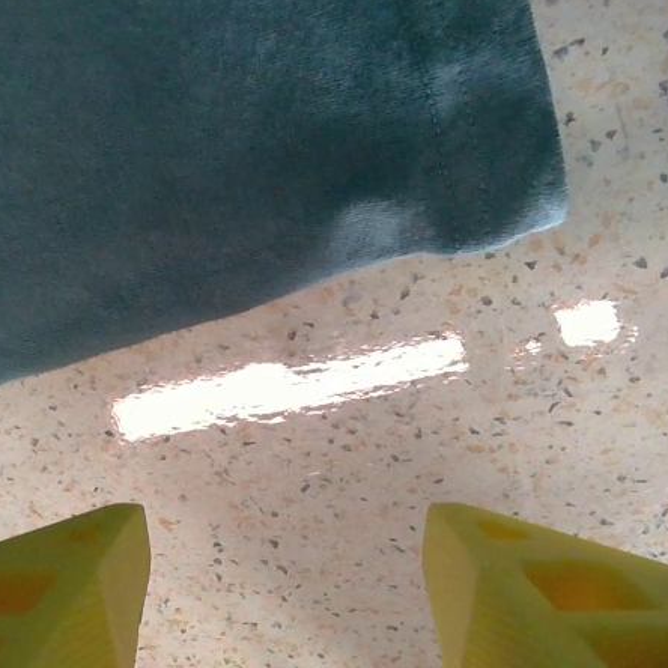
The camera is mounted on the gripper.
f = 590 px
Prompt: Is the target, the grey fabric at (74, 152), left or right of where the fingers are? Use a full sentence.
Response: The grey fabric is positioned to the gripper's left.

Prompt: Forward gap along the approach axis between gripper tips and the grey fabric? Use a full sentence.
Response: The forward distance from the fingertips along the gripper's axis to the grey fabric is 7.0 cm.

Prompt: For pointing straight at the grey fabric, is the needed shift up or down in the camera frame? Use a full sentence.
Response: For the jaws to point directly at the grey fabric, the camera frame direction is up.

